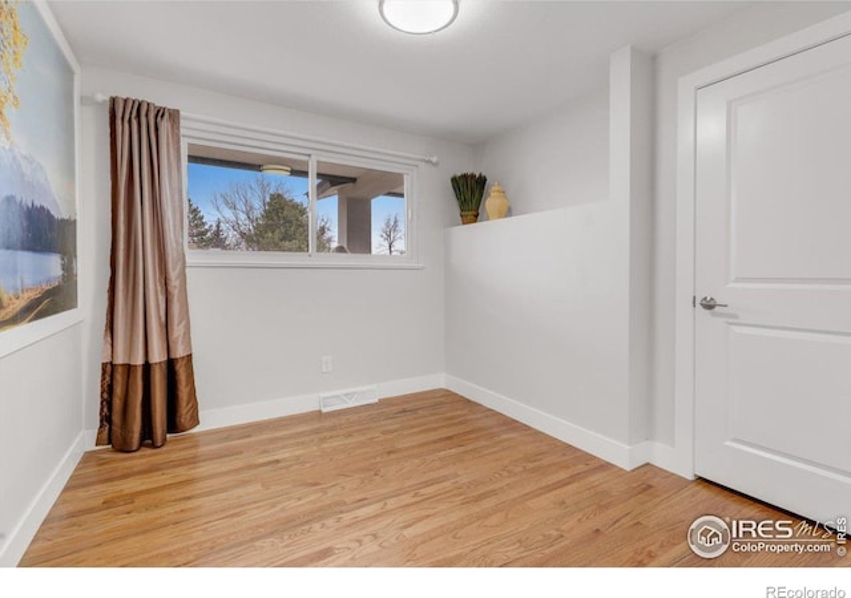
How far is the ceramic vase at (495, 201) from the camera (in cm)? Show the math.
Endpoints: (496, 182), (496, 219)
Real span ≈ 30.4 cm
Apparent span = 219 - 182 = 37 px
Focal length ≈ 420 px
Depth = focal length · real span / apparent span = 420 · 30.4 / 37 = 345.1 cm
